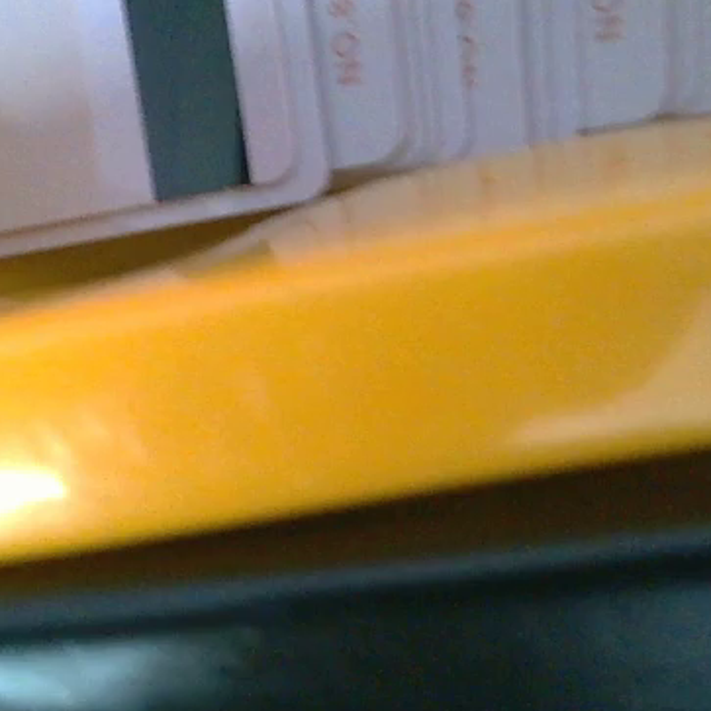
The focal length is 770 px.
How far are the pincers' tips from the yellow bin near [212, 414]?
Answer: about 7.3 cm
